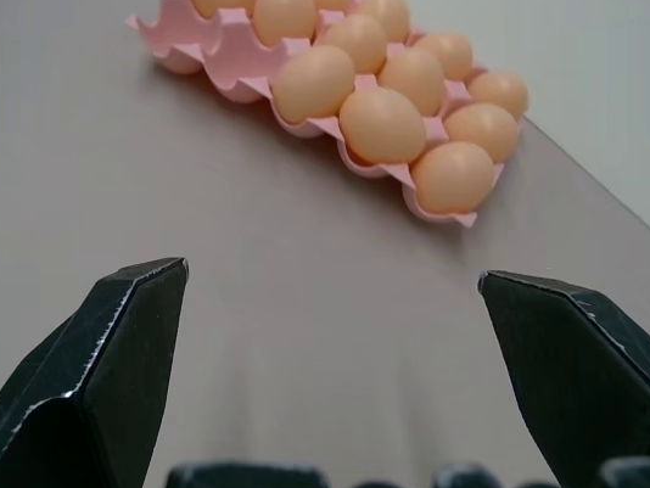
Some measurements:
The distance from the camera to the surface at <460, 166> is 10.1 inches.
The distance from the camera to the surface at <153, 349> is 3.1 inches.
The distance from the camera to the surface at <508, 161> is 13.0 inches.
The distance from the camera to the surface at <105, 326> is 2.5 inches.
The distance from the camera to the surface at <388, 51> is 11.9 inches.
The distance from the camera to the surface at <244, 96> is 10.9 inches.
